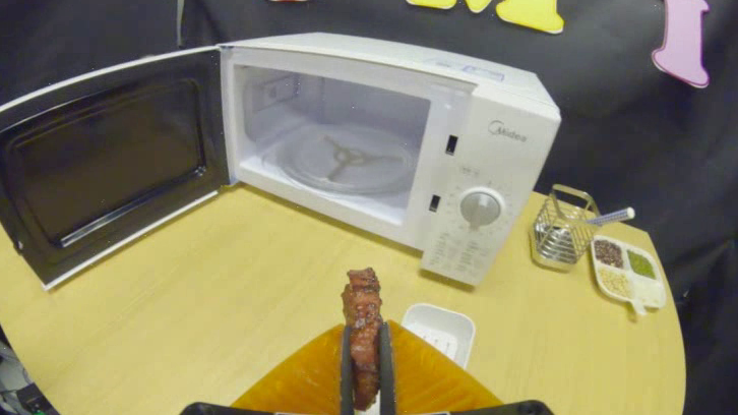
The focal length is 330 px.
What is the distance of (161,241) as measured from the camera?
382mm

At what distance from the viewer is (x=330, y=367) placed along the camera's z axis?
0.106 meters

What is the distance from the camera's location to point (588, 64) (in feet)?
1.713

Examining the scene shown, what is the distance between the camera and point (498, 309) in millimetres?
363

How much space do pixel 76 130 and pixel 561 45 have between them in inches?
33.41

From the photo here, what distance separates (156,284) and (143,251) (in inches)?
2.78

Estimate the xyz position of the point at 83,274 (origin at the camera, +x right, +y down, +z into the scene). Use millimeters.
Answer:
(-375, 104, 302)

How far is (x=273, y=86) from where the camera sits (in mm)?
495

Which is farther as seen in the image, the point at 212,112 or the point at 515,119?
the point at 212,112

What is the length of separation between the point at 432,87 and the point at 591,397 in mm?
425

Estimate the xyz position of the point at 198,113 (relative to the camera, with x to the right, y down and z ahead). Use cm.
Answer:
(-23.6, -14.8, 39.3)

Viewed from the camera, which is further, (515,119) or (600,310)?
(600,310)

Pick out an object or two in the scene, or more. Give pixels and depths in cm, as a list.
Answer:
- desk (187, 303): 31.2 cm
- open microwave oven (390, 151): 57.5 cm
- counter (227, 303): 32.3 cm
- food (363, 323): 14.2 cm

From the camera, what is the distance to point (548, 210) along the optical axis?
45.5cm

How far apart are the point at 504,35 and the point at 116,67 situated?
0.706 metres

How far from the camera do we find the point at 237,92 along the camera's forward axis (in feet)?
1.383

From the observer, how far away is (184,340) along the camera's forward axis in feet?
0.893

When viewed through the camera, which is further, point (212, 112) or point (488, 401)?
point (212, 112)
